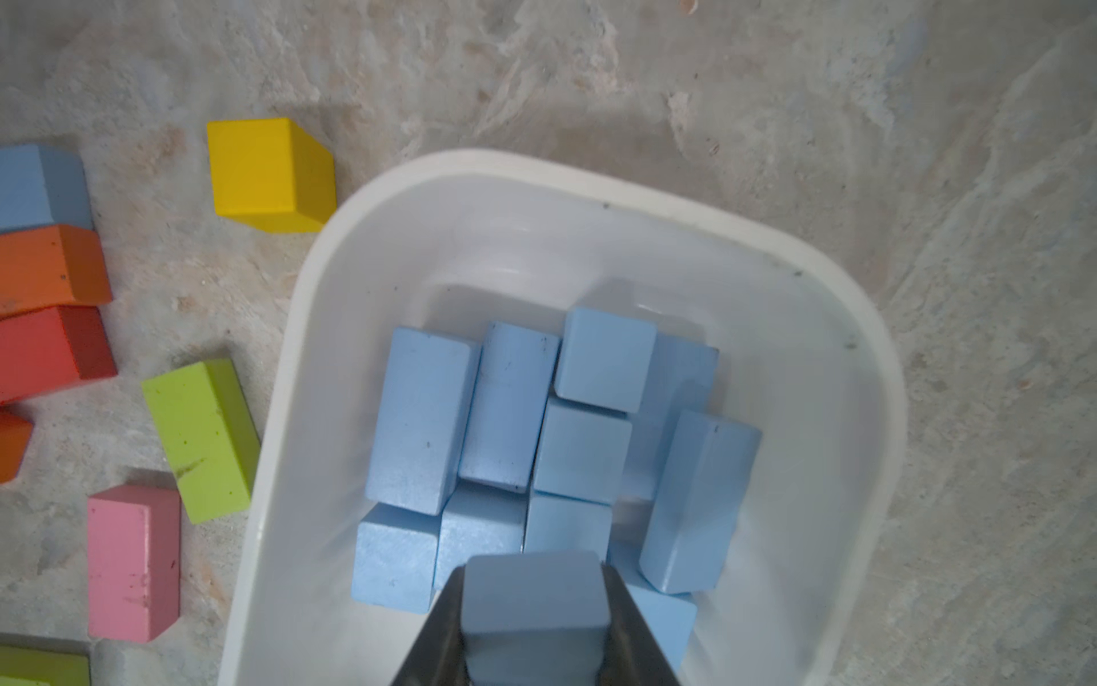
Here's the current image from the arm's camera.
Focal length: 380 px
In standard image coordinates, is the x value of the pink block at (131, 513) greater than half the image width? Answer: no
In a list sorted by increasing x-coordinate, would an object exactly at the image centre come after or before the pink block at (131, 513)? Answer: after
